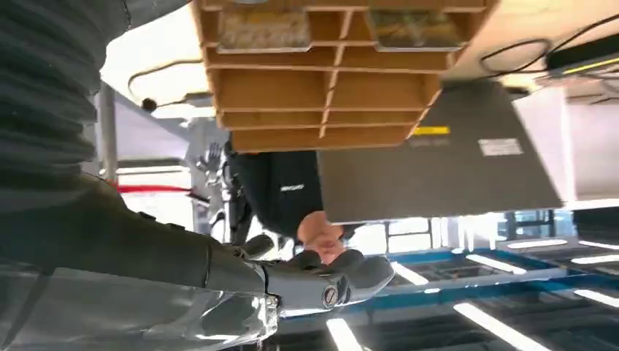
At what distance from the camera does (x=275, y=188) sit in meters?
1.080

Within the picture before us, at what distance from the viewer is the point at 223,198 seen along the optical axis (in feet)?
6.248

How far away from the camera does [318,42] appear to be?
0.227 metres

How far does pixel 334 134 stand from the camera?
0.348 metres

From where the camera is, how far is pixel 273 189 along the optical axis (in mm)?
1083

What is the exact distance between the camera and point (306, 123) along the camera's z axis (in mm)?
319

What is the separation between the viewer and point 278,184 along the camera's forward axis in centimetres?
107.6

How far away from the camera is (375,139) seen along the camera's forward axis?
355mm
